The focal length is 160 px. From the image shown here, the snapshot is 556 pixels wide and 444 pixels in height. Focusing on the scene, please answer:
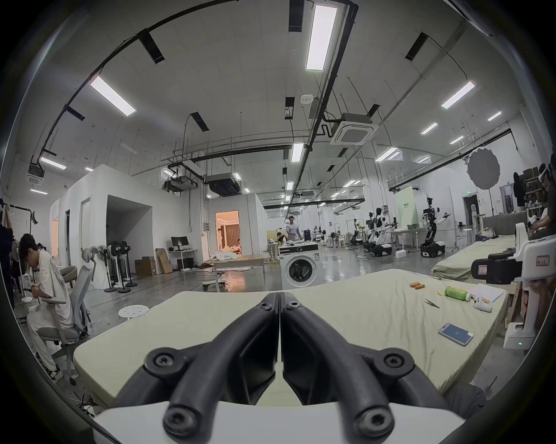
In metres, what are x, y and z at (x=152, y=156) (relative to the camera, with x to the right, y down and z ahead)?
(-6.096, -3.193, 5.991)

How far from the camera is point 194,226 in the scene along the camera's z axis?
6504 millimetres

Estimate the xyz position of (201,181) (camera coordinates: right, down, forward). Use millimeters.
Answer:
(-3479, -1867, 6748)

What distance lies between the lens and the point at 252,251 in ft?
23.52

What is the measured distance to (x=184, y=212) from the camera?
6.50 metres

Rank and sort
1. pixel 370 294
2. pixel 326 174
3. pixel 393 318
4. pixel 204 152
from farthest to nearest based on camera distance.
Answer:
1. pixel 326 174
2. pixel 204 152
3. pixel 370 294
4. pixel 393 318

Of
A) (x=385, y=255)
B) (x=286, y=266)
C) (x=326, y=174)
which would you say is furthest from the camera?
(x=326, y=174)

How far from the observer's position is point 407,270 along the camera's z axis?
2.64 meters

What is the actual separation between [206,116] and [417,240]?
8.31m

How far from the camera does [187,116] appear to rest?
4395mm

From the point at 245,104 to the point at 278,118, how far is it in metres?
1.44

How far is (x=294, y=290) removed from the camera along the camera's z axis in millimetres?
1222

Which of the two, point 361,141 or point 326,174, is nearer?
point 361,141

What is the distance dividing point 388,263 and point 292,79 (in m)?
5.77

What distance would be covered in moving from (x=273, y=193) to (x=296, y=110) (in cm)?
492.7

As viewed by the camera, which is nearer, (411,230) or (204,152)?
(411,230)

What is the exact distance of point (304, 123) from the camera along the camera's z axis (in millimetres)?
5765

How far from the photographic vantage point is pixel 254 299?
3.518 feet

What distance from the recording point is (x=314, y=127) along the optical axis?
3750 millimetres

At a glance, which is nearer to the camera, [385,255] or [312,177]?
[385,255]

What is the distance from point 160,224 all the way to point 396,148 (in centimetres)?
860.8

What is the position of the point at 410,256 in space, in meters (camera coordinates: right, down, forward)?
(3.703, 0.965, 3.585)

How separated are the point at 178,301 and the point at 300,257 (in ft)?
5.64
